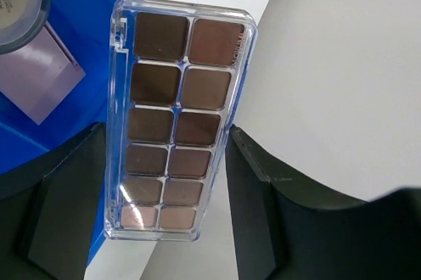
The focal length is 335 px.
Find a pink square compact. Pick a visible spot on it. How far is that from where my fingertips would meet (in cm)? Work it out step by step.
Where the fingertips would meet: at (163, 131), depth ~ 14.9 cm
Pink square compact: at (33, 78), depth ~ 21.3 cm
Ahead = object depth - fingertip depth = 21.3 - 14.9 = 6.4 cm
Right of the fingertips ~ -8.6 cm
Down from the fingertips ~ -2.7 cm
Total distance = sqrt(ahead**2 + right**2 + down**2) = sqrt(6.4**2 + (-8.6)**2 + (-2.7)**2) = 11.1 cm
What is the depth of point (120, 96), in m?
0.124
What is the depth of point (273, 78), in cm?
57.4
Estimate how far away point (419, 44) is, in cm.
48.6
